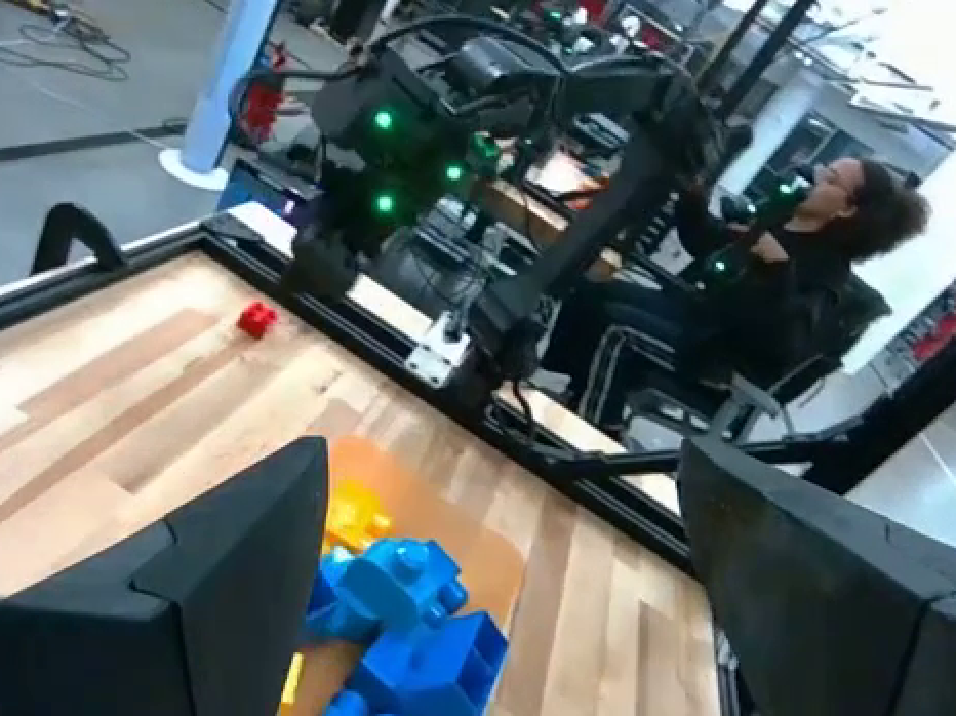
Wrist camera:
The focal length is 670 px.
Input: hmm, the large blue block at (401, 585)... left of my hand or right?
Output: left
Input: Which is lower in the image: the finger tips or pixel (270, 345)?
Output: the finger tips
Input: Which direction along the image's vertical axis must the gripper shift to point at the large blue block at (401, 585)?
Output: down
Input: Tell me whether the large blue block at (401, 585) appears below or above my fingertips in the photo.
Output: below
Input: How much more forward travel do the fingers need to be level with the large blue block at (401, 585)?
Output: 283mm
